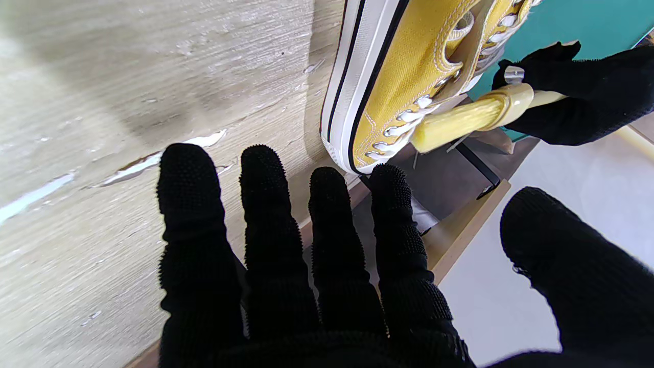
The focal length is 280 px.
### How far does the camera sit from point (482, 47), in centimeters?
16.3cm.

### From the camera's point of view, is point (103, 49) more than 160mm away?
No.

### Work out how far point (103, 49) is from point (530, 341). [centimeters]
62.8cm.

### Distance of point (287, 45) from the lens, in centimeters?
13.7cm.

